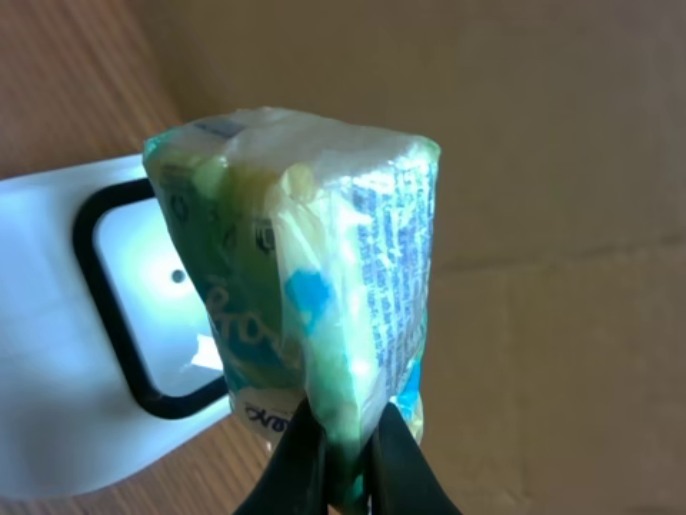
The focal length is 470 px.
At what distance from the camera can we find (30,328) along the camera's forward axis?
0.126 m

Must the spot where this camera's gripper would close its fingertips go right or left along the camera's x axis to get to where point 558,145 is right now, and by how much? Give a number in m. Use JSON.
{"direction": "right", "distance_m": 0.084}

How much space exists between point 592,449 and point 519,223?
0.415 feet

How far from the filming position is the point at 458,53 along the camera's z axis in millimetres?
188

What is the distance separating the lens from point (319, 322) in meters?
0.074

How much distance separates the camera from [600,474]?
0.234 m

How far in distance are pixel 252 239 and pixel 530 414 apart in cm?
21.6

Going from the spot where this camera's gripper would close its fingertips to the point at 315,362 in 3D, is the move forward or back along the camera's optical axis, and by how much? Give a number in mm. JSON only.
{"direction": "back", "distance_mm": 19}

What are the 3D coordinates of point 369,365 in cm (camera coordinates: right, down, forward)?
(0.5, 1.9, 8.0)

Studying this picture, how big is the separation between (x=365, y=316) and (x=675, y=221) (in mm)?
161

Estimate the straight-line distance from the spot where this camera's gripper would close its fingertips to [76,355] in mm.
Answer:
85

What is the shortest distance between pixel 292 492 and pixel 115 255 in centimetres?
10.2

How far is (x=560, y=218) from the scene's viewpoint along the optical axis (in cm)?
19.4

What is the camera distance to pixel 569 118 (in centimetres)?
17.9

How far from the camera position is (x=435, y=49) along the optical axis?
7.55 inches

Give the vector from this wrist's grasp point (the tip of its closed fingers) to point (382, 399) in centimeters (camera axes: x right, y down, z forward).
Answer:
(0.4, -0.8, -1.0)

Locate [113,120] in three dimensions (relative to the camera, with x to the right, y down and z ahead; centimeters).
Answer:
(-10.7, -6.4, 22.1)

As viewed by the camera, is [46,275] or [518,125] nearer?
[46,275]

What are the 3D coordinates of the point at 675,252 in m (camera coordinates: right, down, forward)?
(0.133, -0.002, 0.179)

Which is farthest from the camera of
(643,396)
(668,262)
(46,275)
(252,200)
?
(643,396)

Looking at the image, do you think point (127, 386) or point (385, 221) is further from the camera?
point (127, 386)

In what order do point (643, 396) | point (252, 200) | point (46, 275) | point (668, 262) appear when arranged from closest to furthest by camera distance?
point (252, 200) < point (46, 275) < point (668, 262) < point (643, 396)

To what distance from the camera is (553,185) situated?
19.1 cm

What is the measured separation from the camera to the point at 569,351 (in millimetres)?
215

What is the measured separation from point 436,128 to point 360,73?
0.141 feet
